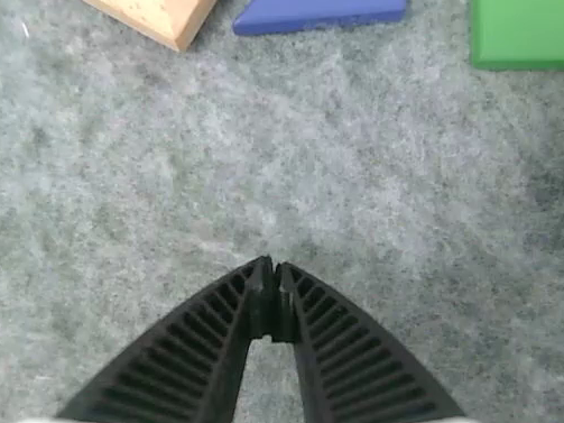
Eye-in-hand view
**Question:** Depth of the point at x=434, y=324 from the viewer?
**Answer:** approximately 13.9 centimetres

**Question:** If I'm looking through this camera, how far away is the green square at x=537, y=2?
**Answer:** approximately 13.9 centimetres

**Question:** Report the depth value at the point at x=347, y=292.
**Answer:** approximately 14.0 centimetres

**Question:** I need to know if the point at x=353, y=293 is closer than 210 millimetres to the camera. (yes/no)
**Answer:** yes

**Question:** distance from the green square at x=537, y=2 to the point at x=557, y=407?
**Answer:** approximately 11.1 centimetres

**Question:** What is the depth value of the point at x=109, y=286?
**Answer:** approximately 13.9 centimetres

